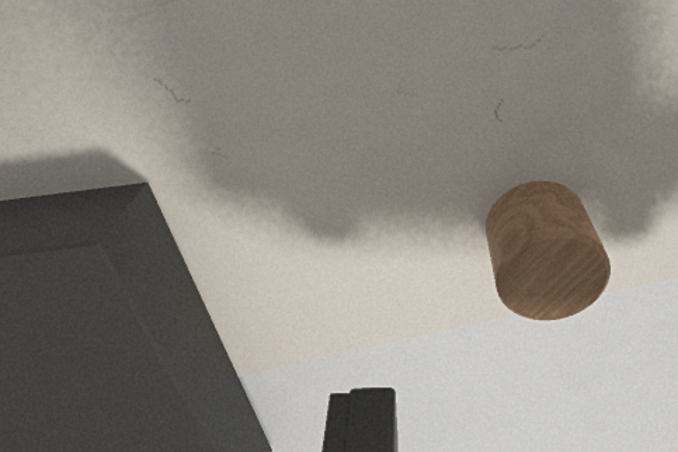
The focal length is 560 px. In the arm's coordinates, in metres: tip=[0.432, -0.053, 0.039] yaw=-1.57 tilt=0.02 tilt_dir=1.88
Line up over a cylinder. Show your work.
Cylinder: at (545, 251)
Spot straight below the gripper: (510, 261)
Offset right in the image ~ 0.002 m
Offset up in the image ~ 0.022 m
Image right, in the arm's axes = (cos(yaw), sin(yaw)) = (cos(-1.57), sin(-1.57)) = (0.001, -1.000)
Image up, in the arm's axes = (-sin(yaw), cos(yaw)) = (1.000, 0.001)
Move = offset right * image right + offset up * image up = 0.002 * (0.001, -1.000) + 0.022 * (1.000, 0.001) = (0.022, -0.002) m
Goal = tip + move = (0.432, -0.053) + (0.022, -0.002) = (0.454, -0.055) m
Length of the move = sqrt(0.022**2 + (-0.002)**2) = 0.022 m
Lined up before moving (within 0.02 m)? 0.022 >= 0.02, so no
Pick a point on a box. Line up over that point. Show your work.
Box: at (98, 362)
Spot straight below the gripper: (510, 261)
Offset right in the image ~ -0.111 m
Offset up in the image ~ -0.010 m
Image right, in the arm's axes = (cos(yaw), sin(yaw)) = (cos(-1.57), sin(-1.57)) = (0.001, -1.000)
Image up, in the arm's axes = (-sin(yaw), cos(yaw)) = (1.000, 0.001)
Move = offset right * image right + offset up * image up = -0.111 * (0.001, -1.000) + (-0.010) * (1.000, 0.001) = (-0.010, 0.111) m
Goal = tip + move = (0.432, -0.053) + (-0.010, 0.111) = (0.422, 0.058) m
Length of the move = sqrt((-0.010)**2 + 0.111**2) = 0.111 m
Lined up before moving (within 0.02 m)? 0.111 >= 0.02, so no
